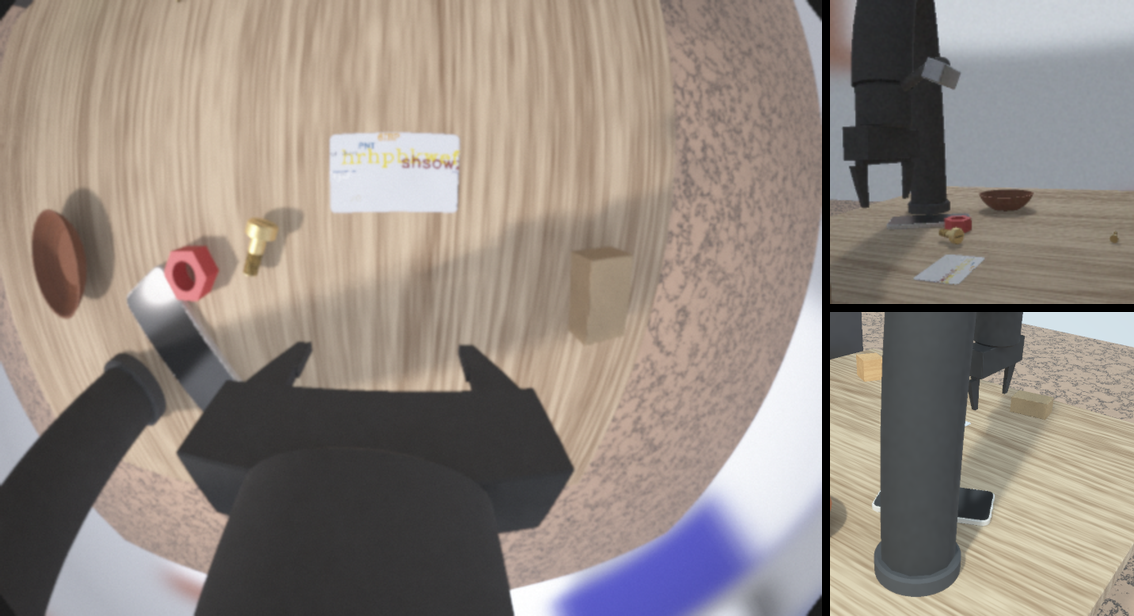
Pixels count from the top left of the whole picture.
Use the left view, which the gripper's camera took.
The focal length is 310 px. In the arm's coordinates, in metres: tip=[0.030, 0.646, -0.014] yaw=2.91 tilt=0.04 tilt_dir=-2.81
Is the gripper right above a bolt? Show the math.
Bolt: at (257, 243)
Spot straight below the gripper: (387, 298)
Error right in the picture ~ -0.087 m
Error up in the picture ~ 0.046 m
Picture right, in the arm's axes = (cos(yaw), sin(yaw)) = (cos(2.91), sin(2.91)) = (-0.973, 0.230)
Picture up, in the arm's axes = (-sin(yaw), cos(yaw)) = (-0.230, -0.973)
Move = error right * picture right + error up * picture up = -0.087 * (-0.973, 0.230) + 0.046 * (-0.230, -0.973) = (0.074, -0.065) m
Target = tip + move = (0.030, 0.646) + (0.074, -0.065) = (0.104, 0.581) m
Distance to move = sqrt(0.074**2 + (-0.065)**2) = 0.098 m
Lined up (within 0.02 m)? 0.098 >= 0.02, so no
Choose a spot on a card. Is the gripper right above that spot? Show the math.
Card: at (393, 172)
Spot straight below the gripper: (387, 298)
Error right in the picture ~ 0.004 m
Error up in the picture ~ 0.090 m
Picture right, in the arm's axes = (cos(yaw), sin(yaw)) = (cos(2.91), sin(2.91)) = (-0.973, 0.230)
Picture up, in the arm's axes = (-sin(yaw), cos(yaw)) = (-0.230, -0.973)
Move = error right * picture right + error up * picture up = 0.004 * (-0.973, 0.230) + 0.090 * (-0.230, -0.973) = (-0.025, -0.087) m
Target = tip + move = (0.030, 0.646) + (-0.025, -0.087) = (0.005, 0.559) m
Distance to move = sqrt((-0.025)**2 + (-0.087)**2) = 0.091 m
Lined up (within 0.02 m)? 0.091 >= 0.02, so no
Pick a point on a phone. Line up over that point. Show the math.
Phone: at (179, 337)
Spot straight below the gripper: (387, 298)
Error right in the picture ~ -0.187 m
Error up in the picture ~ -0.034 m
Picture right, in the arm's axes = (cos(yaw), sin(yaw)) = (cos(2.91), sin(2.91)) = (-0.973, 0.230)
Picture up, in the arm's axes = (-sin(yaw), cos(yaw)) = (-0.230, -0.973)
Move = error right * picture right + error up * picture up = -0.187 * (-0.973, 0.230) + (-0.034) * (-0.230, -0.973) = (0.190, -0.010) m
Target = tip + move = (0.030, 0.646) + (0.190, -0.010) = (0.220, 0.636) m
Distance to move = sqrt(0.190**2 + (-0.010)**2) = 0.190 m
Lined up before moving (within 0.02 m)? 0.190 >= 0.02, so no
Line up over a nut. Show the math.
Nut: at (181, 275)
Spot straight below the gripper: (387, 298)
Error right in the picture ~ -0.167 m
Error up in the picture ~ 0.023 m
Picture right, in the arm's axes = (cos(yaw), sin(yaw)) = (cos(2.91), sin(2.91)) = (-0.973, 0.230)
Picture up, in the arm's axes = (-sin(yaw), cos(yaw)) = (-0.230, -0.973)
Move = error right * picture right + error up * picture up = -0.167 * (-0.973, 0.230) + 0.023 * (-0.230, -0.973) = (0.157, -0.061) m
Target = tip + move = (0.030, 0.646) + (0.157, -0.061) = (0.187, 0.585) m
Distance to move = sqrt(0.157**2 + (-0.061)**2) = 0.168 m
Lined up before moving (within 0.02 m)? 0.168 >= 0.02, so no
